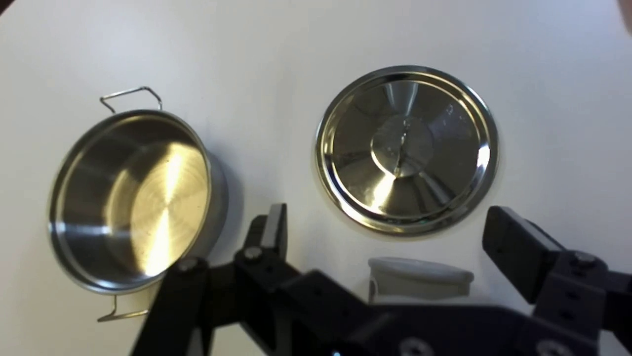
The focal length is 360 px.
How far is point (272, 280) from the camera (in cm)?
10.4
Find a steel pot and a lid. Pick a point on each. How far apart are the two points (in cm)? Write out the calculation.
Steel pot: pixel (139, 200), depth: about 23.0 cm
Lid: pixel (407, 141), depth: about 20.6 cm
Gap in the image plane: about 16.7 cm
Depth gap = 23.0 - 20.6 = 2.4 cm
Total distance = sqrt(gap in the image plane^2 + depth gap^2) = sqrt(16.7^2 + 2.4^2) = 16.9 cm
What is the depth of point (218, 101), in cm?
24.4
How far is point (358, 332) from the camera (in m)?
0.08
